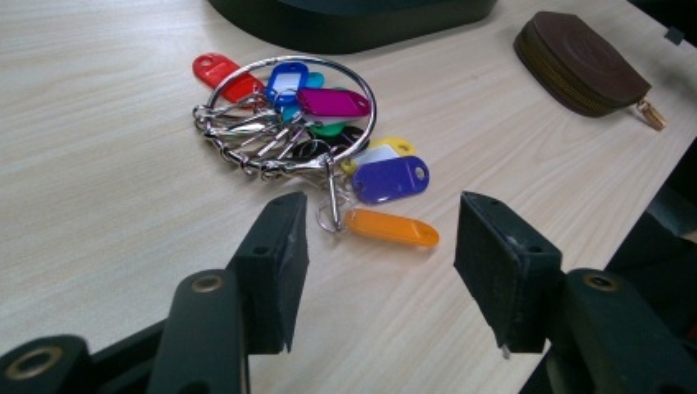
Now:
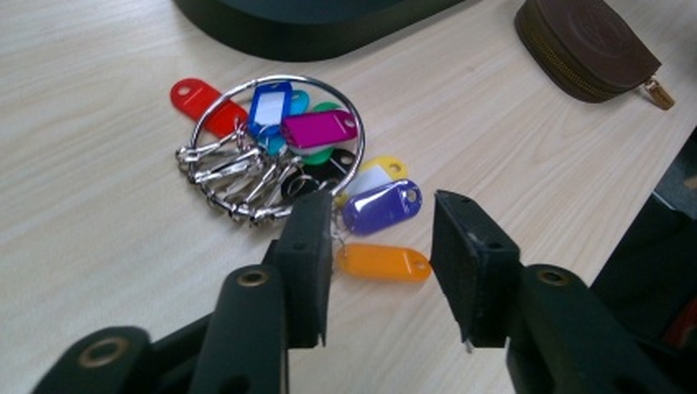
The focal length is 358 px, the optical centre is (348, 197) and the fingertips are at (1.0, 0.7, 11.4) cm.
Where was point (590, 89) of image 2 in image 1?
[587, 102]
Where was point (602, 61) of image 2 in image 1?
[597, 77]
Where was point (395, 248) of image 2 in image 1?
[403, 218]
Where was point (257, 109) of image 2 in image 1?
[274, 84]
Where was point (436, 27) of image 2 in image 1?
[443, 40]
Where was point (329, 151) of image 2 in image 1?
[340, 127]
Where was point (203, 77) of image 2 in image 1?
[225, 54]
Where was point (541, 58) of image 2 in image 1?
[540, 74]
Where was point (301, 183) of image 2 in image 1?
[313, 146]
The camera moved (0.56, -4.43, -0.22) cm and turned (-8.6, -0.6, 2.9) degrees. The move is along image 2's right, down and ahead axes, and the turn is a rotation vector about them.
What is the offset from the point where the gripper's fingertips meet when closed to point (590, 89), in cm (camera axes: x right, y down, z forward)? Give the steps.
Same point in image 1: (587, 102)
Lens distortion: small
With the camera's turn undone = (587, 102) rotated by (8.6, 0.6, -2.9) degrees = (599, 27)
Parallax in y = 27 - 89 = -62 px
Pixels from centre = 27 - 197 = -170 px
Depth = (focal length * move down - pixels from centre * move ahead) / parallax = (358 * (-4.43) - (-170) * (-0.22)) / (-62) = (-1585.94 - 37.4) / (-62) = -1623.34 / (-62) = 26.2 cm
Right of the camera ≈ 17.9 cm
Down from the camera ≈ -8.0 cm
Offset = (right, down, depth) - fingertips = (17.9, -8.0, 26.2) - (1.0, 0.7, 11.4) = (16.9, -8.7, 14.8) cm
Between the fingers? no
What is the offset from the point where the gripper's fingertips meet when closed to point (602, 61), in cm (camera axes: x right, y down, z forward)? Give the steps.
Same point in image 1: (597, 77)
Lens distortion: small
With the camera's turn undone = (597, 77) rotated by (8.6, 0.6, -2.9) degrees = (612, -2)
Parallax in y = -2 - 61 = -63 px
Pixels from centre = -2 - 197 = -199 px
Depth = (focal length * move down - pixels from centre * move ahead) / parallax = (358 * (-4.43) - (-199) * (-0.22)) / (-63) = (-1585.94 - 43.78) / (-63) = -1629.72 / (-63) = 25.9 cm
Right of the camera ≈ 18.6 cm
Down from the camera ≈ -10.0 cm
Offset = (right, down, depth) - fingertips = (18.6, -10.0, 25.9) - (1.0, 0.7, 11.4) = (17.6, -10.7, 14.5) cm
Between the fingers? no
